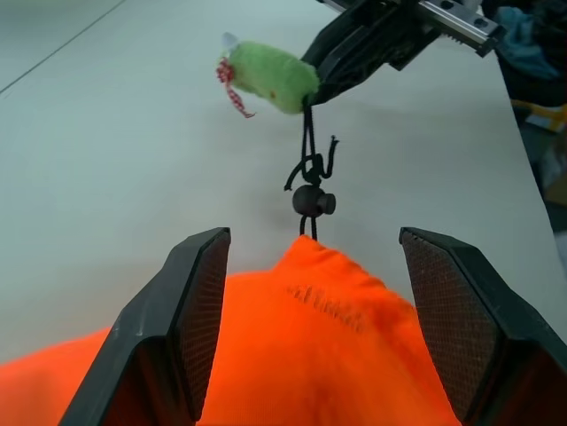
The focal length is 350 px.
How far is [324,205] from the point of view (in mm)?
162

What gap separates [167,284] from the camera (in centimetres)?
7.0

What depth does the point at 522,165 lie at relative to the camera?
0.813ft

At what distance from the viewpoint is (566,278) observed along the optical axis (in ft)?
0.621

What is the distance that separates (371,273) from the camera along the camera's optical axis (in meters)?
0.178

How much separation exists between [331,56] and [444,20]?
2.33 inches

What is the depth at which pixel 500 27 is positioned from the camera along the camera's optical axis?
0.168 meters

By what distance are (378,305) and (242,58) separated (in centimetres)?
13.6

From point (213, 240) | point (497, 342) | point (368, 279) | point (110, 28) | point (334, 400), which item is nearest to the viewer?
point (497, 342)

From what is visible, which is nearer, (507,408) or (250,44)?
(507,408)

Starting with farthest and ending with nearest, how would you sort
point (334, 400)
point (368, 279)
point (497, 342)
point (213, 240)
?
point (368, 279), point (334, 400), point (213, 240), point (497, 342)

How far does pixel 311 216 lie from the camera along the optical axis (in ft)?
0.546

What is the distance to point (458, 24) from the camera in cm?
17.3

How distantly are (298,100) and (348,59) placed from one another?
0.129 ft

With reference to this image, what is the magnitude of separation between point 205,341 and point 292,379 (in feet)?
0.209

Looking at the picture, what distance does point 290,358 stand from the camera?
13.3 cm

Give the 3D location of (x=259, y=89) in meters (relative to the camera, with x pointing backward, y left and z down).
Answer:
(-0.178, 0.012, -0.064)

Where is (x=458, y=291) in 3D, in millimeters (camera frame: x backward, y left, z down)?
(-72, -36, 16)

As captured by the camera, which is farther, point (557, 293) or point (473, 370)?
point (557, 293)

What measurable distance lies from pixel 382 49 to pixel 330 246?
0.364 ft

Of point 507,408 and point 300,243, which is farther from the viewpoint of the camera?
point 300,243

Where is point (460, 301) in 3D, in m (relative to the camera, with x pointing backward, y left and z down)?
(-0.071, -0.036, 0.018)

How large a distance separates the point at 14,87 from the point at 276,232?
240 millimetres
